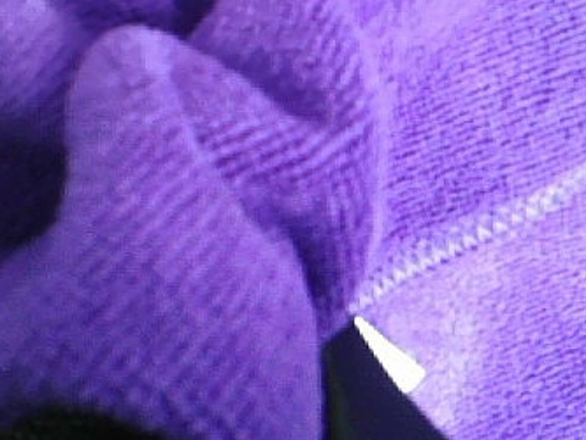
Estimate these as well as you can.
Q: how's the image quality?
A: soft, grainy and a bit blurry
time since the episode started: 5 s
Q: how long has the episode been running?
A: it's been running for 5 seconds.
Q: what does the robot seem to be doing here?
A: it looks like it's handling or folding a piece of fabric.
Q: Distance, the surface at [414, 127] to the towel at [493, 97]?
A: 12 mm
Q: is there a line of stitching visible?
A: yes, there is
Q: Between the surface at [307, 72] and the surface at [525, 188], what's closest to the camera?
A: the surface at [307, 72]
